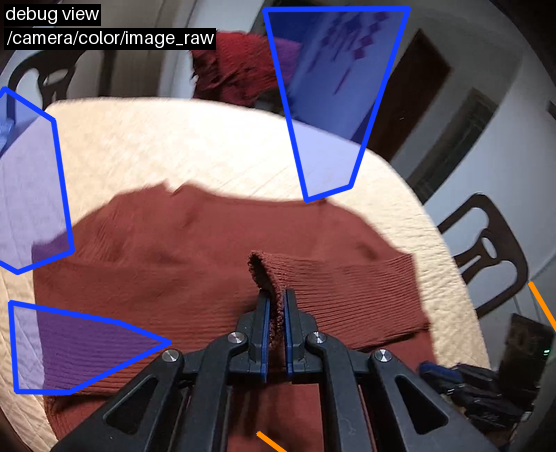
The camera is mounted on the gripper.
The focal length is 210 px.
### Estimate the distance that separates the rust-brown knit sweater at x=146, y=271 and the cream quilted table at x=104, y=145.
roughly 21 cm

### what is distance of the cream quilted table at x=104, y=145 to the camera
roughly 19 cm

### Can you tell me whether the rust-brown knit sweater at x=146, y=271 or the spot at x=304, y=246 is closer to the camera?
the rust-brown knit sweater at x=146, y=271

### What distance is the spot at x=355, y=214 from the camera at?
roughly 27 cm

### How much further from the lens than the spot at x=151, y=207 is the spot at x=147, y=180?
roughly 3 cm

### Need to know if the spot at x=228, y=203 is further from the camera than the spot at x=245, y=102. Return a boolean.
false

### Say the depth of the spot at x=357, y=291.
roughly 19 cm

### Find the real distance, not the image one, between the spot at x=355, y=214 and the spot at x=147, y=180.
roughly 25 cm

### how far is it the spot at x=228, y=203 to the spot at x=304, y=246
roughly 8 cm

